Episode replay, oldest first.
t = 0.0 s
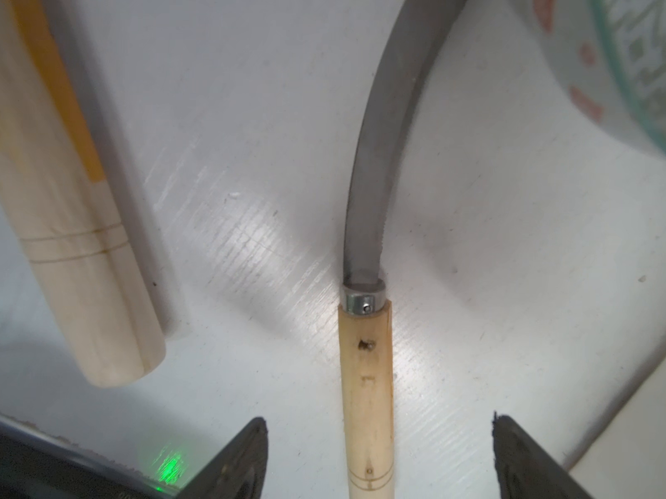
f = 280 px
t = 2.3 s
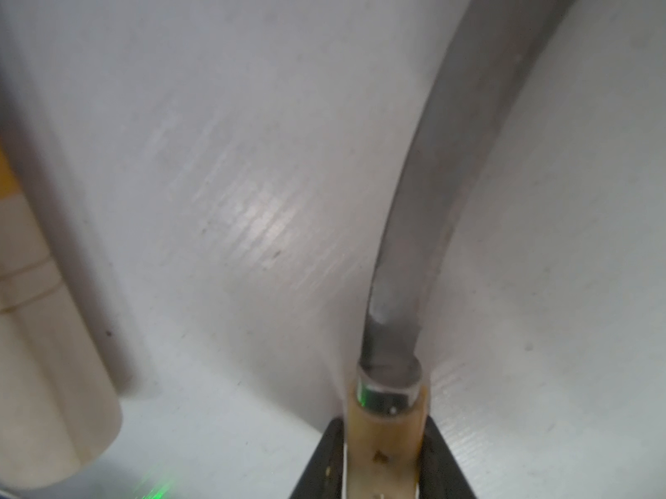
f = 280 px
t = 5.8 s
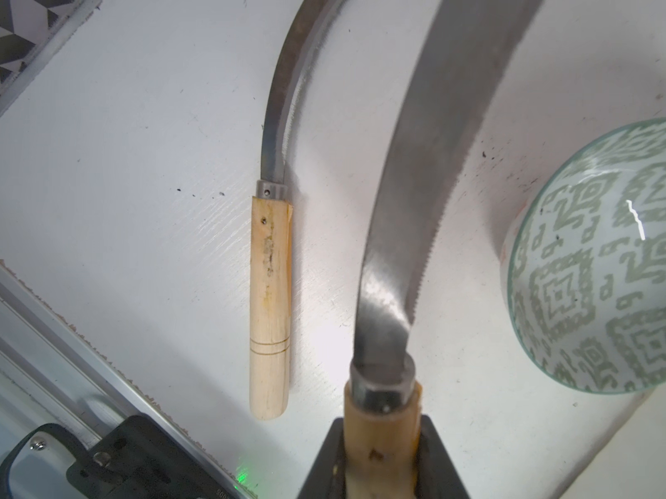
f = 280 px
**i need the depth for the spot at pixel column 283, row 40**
6.5 in.

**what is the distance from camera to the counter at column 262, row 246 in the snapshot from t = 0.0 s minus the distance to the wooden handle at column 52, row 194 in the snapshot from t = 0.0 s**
1.1 in.

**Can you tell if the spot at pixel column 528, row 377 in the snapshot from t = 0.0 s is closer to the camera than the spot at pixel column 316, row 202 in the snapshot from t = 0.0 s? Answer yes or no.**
No.

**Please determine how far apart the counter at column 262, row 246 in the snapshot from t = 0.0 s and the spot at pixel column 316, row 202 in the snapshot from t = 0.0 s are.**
1.1 in.

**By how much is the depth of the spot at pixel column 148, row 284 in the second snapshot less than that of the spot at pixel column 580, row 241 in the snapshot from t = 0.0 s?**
1.3 in.

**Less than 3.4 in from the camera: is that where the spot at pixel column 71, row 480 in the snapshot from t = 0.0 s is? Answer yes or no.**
No.

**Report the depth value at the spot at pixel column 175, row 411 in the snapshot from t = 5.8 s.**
8.3 in.

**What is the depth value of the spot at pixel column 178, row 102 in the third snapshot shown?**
7.0 in.

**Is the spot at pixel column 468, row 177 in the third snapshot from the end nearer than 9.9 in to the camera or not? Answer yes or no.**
Yes.

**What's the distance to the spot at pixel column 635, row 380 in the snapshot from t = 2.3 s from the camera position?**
2.9 in.

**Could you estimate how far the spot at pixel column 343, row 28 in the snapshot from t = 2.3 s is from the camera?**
2.1 in.

